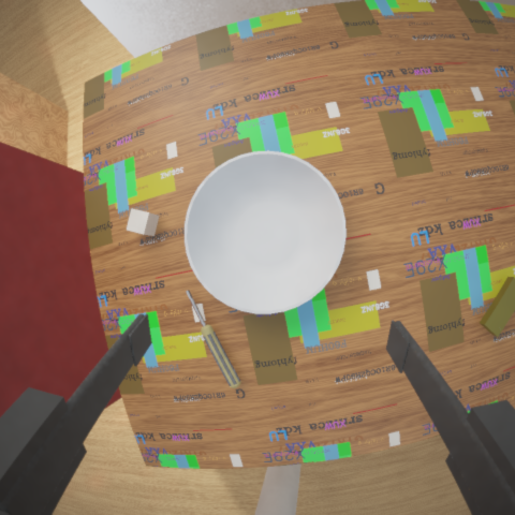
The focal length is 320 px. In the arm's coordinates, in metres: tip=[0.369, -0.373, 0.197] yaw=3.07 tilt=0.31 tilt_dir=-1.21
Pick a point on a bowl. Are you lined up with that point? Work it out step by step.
Bowl: at (265, 232)
Where the gripper would land: (295, 293)
Error right in the image ~ -0.036 m
Error up in the image ~ 0.063 m
Image right, in the arm's axes = (cos(yaw), sin(yaw)) = (cos(3.07), sin(3.07)) = (-0.997, 0.072)
Image up, in the arm's axes = (-sin(yaw), cos(yaw)) = (-0.072, -0.997)
Move = error right * image right + error up * image up = -0.036 * (-0.997, 0.072) + 0.063 * (-0.072, -0.997) = (0.031, -0.065) m
New position = tip + move = (0.369, -0.373) + (0.031, -0.065) = (0.400, -0.438) m
Distance to move = sqrt(0.031**2 + (-0.065)**2) = 0.072 m
Lined up (within 0.02 m)? 0.072 >= 0.02, so no
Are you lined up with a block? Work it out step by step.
Block: at (503, 306)
Where the gripper would land: (295, 293)
Error right in the image ~ 0.247 m
Error up in the image ~ -0.014 m
Image right, in the arm's axes = (cos(yaw), sin(yaw)) = (cos(3.07), sin(3.07)) = (-0.997, 0.072)
Image up, in the arm's axes = (-sin(yaw), cos(yaw)) = (-0.072, -0.997)
Move = error right * image right + error up * image up = 0.247 * (-0.997, 0.072) + (-0.014) * (-0.072, -0.997) = (-0.245, 0.032) m
New position = tip + move = (0.369, -0.373) + (-0.245, 0.032) = (0.124, -0.341) m
Distance to move = sqrt((-0.245)**2 + 0.032**2) = 0.247 m
Lined up (within 0.02 m)? 0.247 >= 0.02, so no
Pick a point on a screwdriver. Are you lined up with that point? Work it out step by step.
Screwdriver: at (217, 349)
Where the gripper would land: (295, 293)
Error right in the image ~ -0.085 m
Error up in the image ~ -0.068 m
Image right, in the arm's axes = (cos(yaw), sin(yaw)) = (cos(3.07), sin(3.07)) = (-0.997, 0.072)
Image up, in the arm's axes = (-sin(yaw), cos(yaw)) = (-0.072, -0.997)
Move = error right * image right + error up * image up = -0.085 * (-0.997, 0.072) + (-0.068) * (-0.072, -0.997) = (0.090, 0.062) m
New position = tip + move = (0.369, -0.373) + (0.090, 0.062) = (0.459, -0.311) m
Distance to move = sqrt(0.090**2 + 0.062**2) = 0.109 m
Lined up (within 0.02 m)? 0.109 >= 0.02, so no
